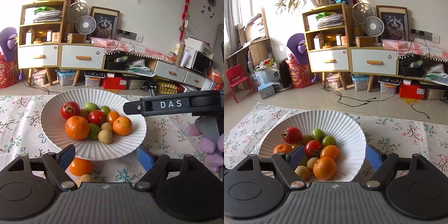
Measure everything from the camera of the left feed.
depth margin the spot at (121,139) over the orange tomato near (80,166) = 6.3 centimeters.
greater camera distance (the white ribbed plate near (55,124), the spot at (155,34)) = The spot at (155,34).
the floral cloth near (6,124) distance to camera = 21.6 centimeters.
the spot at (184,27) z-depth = 119.7 centimeters.
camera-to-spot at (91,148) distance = 20.2 centimeters.
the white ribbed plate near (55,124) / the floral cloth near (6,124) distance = 13.2 centimeters.
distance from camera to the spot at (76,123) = 20.0 centimeters.
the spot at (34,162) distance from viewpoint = 8.1 centimeters.
